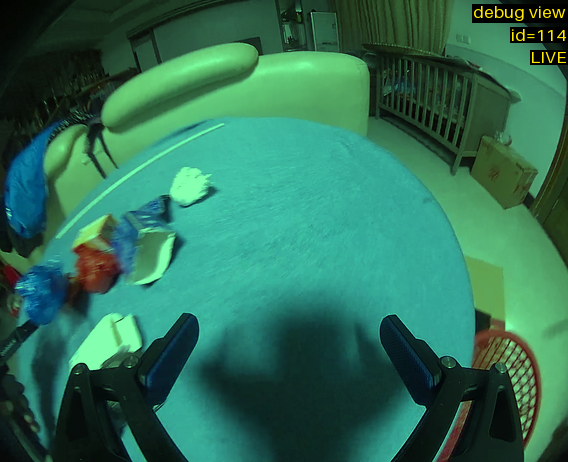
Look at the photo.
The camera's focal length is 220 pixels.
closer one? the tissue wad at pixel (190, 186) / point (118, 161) Of point (118, 161) and the tissue wad at pixel (190, 186), the one nearer the lens is the tissue wad at pixel (190, 186).
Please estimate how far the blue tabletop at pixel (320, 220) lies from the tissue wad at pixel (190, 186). Between the blue tabletop at pixel (320, 220) and the tissue wad at pixel (190, 186), the distance is 6.9 inches.
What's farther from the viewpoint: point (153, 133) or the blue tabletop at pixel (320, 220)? Of point (153, 133) and the blue tabletop at pixel (320, 220), the one farther from the camera is point (153, 133).
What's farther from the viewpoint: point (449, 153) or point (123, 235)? In this photo, of point (449, 153) and point (123, 235), the more distant one is point (449, 153).
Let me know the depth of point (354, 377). Seen from the camera, point (354, 377) lies at a depth of 5.2 inches.
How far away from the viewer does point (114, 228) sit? Point (114, 228) appears at a camera distance of 9.2 inches.
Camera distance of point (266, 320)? From the lens, point (266, 320) is about 6.6 inches away.
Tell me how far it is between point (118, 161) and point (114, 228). The direct distance between point (118, 161) and point (114, 228) works out to 20.4 inches.
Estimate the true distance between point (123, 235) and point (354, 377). Measured point to point, point (123, 235) and point (354, 377) are 10.8 inches apart.
